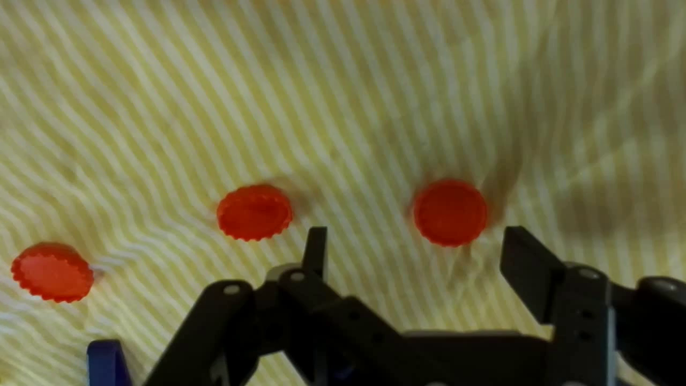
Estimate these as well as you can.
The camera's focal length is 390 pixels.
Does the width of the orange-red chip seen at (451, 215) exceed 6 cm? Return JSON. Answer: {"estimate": false}
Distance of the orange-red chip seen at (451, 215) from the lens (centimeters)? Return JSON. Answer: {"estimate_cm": 16.7}
